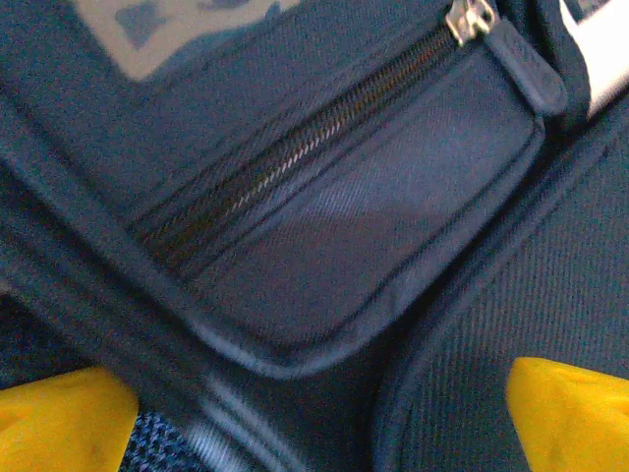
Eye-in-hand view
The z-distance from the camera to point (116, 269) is 3.2 inches.
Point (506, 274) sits 4.2 inches from the camera.
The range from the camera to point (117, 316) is 3.2 inches.
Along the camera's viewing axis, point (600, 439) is 2.5 inches out.
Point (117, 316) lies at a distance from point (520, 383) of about 3.6 inches.
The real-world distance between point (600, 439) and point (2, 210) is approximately 4.5 inches.
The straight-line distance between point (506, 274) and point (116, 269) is 3.9 inches.
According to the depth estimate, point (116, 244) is 3.1 inches from the camera.
